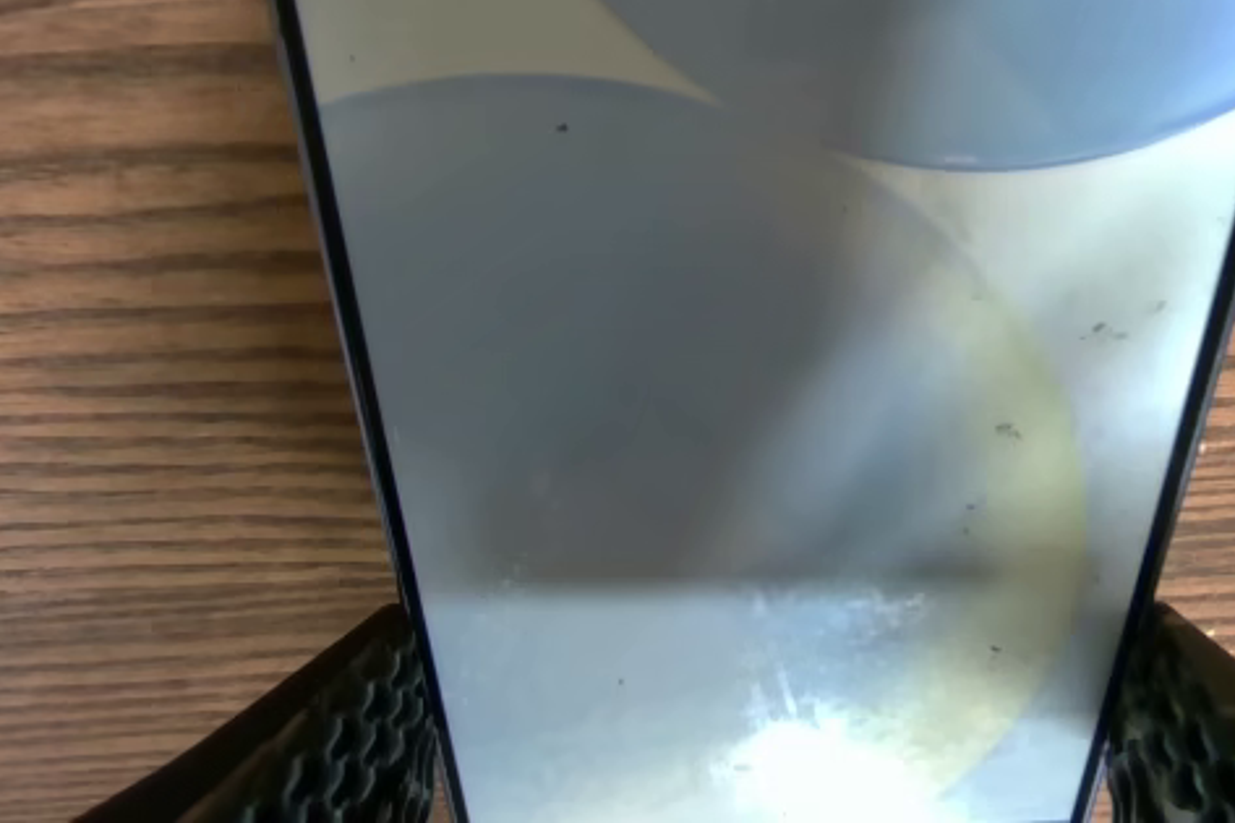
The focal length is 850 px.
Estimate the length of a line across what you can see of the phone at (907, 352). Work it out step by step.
Actual size ≈ 7.8 cm
Endpoints: (348, 352), (1220, 352)
Size in the image = 1220 - 348 = 872 px
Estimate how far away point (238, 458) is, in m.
0.111
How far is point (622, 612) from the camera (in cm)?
8.7
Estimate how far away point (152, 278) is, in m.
0.101
